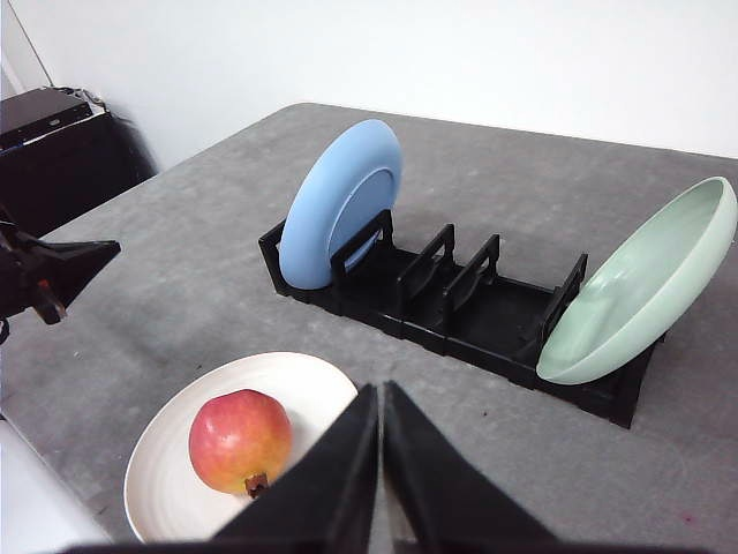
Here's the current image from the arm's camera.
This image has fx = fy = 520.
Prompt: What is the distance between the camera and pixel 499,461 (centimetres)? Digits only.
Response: 41.4

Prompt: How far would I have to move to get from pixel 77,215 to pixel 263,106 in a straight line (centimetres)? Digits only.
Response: 81.3

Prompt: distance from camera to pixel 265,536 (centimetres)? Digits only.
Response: 6.6

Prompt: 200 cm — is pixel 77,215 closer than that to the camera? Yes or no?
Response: yes

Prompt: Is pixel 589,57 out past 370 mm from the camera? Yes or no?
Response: yes

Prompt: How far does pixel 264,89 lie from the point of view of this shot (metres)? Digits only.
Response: 1.192

